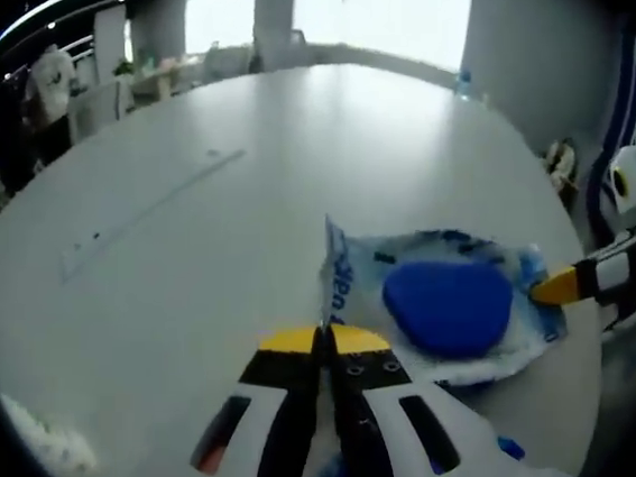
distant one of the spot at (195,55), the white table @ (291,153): The spot at (195,55).
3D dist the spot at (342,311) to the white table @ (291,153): 24.2 cm.
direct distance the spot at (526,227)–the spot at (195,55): 361.8 cm.
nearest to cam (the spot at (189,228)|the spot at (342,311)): The spot at (342,311).
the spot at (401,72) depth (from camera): 158.6 cm.
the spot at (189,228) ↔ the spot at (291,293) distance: 11.8 cm.
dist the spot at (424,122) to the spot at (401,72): 165.9 cm.
